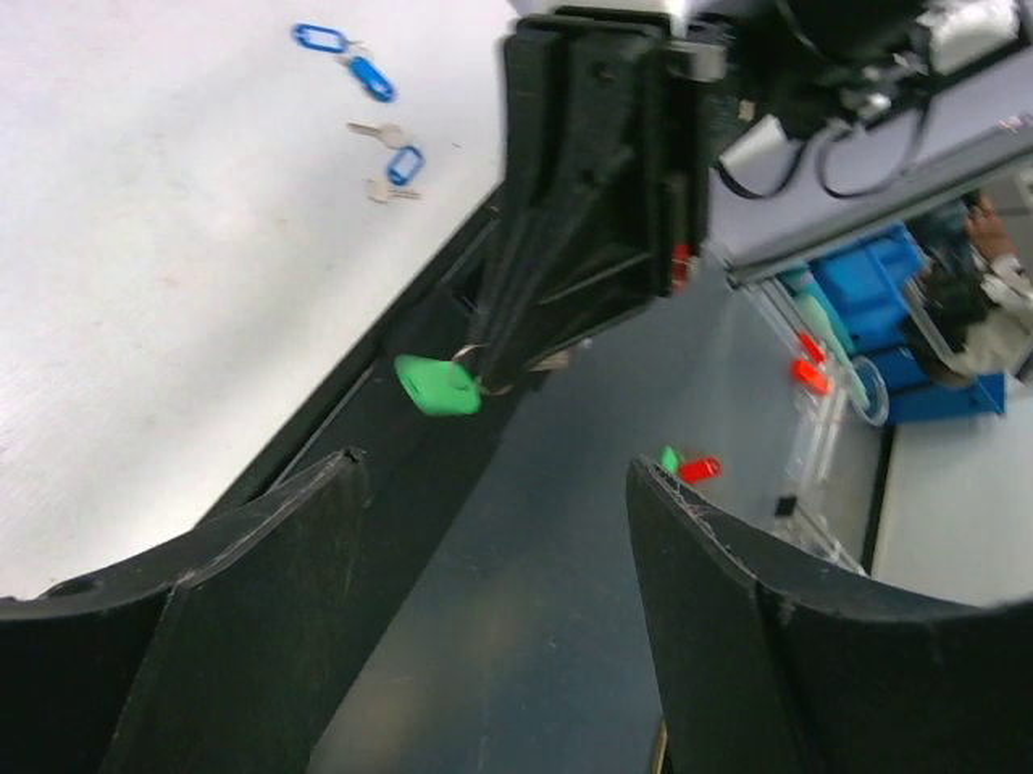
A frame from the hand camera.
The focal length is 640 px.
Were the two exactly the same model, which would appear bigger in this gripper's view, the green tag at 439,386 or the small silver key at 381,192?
the green tag
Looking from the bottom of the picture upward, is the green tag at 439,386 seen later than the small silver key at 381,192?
no
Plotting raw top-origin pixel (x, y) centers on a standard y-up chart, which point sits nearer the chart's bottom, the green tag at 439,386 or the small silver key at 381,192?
the small silver key
